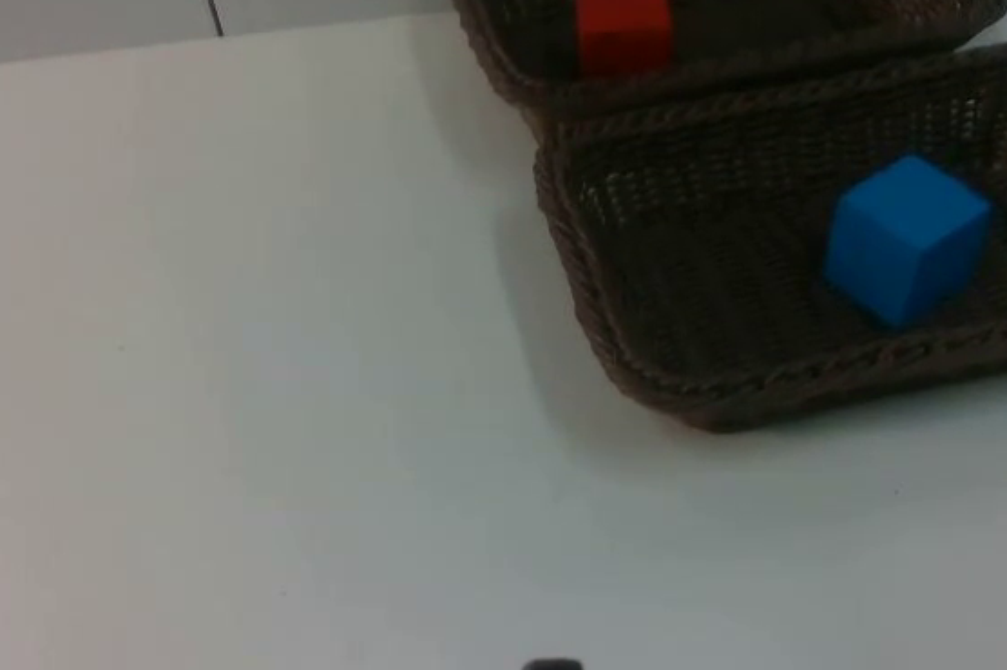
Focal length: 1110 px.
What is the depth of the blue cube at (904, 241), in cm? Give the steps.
Physical span: about 6.8 cm
Opposite edges: (860, 303), (950, 178)
Span in pixels = sqrt((950 - 860)^2 + (303 - 178)^2) = 154 px
Distance from the camera = focal length * physical span / span in pixels = 1110 * 6.8 / 154 = 49.0 cm
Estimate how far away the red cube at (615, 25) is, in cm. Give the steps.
Physical span: about 5.0 cm
Opposite edges: (579, 29), (671, 21)
Span in pixels = sqrt((671 - 579)^2 + (29 - 21)^2) = 92 px
Distance from the camera = focal length * physical span / span in pixels = 1110 * 5.0 / 92 = 60.3 cm
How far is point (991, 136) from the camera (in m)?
0.596
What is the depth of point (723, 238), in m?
0.571
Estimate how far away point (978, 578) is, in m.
0.456
